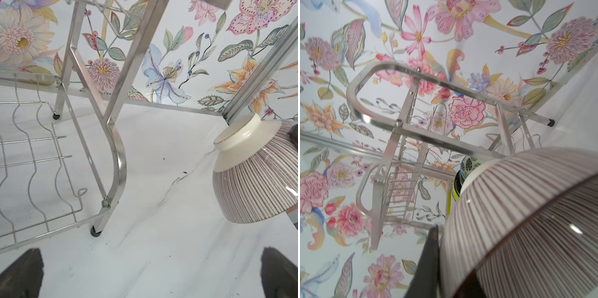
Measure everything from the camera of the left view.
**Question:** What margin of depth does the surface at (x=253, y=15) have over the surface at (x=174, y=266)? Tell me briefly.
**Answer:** Roughly 18.6 centimeters farther from the camera.

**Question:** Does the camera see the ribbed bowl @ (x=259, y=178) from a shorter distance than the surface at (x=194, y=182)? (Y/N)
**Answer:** Y

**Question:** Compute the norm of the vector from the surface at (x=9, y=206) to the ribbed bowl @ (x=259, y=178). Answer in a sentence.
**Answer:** They're about 32.0 centimeters apart.

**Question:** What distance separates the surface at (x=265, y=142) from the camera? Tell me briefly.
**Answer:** Close to 18.7 centimeters.

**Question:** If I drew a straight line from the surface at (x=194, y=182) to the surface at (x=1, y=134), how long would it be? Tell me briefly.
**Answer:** Around 38.0 centimeters, point to point.

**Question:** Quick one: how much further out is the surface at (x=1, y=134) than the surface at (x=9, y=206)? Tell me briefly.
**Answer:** Around 5.9 centimeters, I think.

